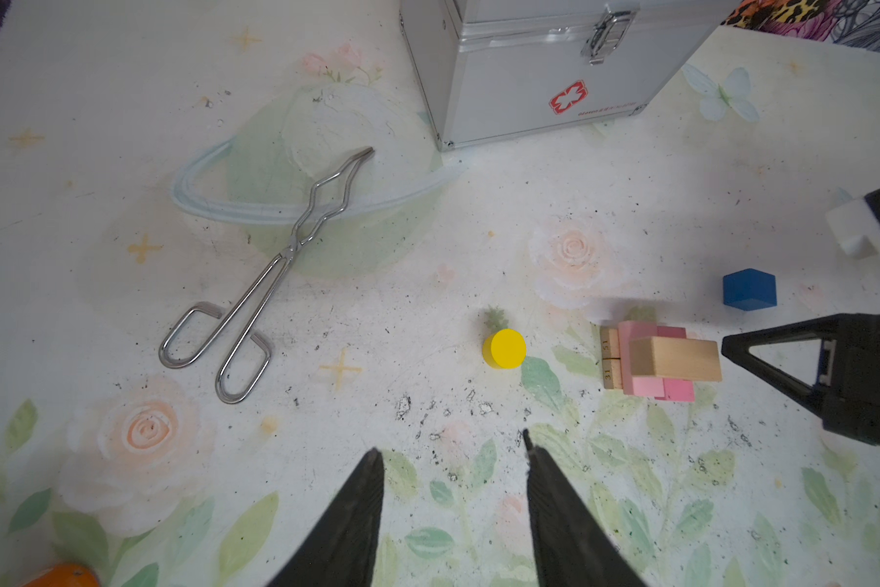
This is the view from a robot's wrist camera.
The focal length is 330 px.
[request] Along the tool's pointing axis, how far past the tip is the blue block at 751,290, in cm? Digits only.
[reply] 21.9
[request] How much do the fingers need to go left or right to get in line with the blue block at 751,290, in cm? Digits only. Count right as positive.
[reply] +29.0
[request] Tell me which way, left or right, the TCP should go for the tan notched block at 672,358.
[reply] right
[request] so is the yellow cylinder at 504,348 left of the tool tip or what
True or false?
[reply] false
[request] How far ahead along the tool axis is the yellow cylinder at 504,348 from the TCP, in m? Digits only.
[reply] 0.155
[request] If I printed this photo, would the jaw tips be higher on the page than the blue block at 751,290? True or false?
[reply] false
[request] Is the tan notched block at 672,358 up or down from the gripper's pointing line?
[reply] down
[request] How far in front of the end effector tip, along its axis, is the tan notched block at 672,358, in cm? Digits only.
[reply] 14.1
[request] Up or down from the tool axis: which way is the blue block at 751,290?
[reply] down
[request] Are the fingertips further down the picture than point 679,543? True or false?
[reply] false
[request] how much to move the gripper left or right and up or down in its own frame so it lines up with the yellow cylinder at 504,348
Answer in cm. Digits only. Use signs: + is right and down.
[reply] [+4.0, +7.6]
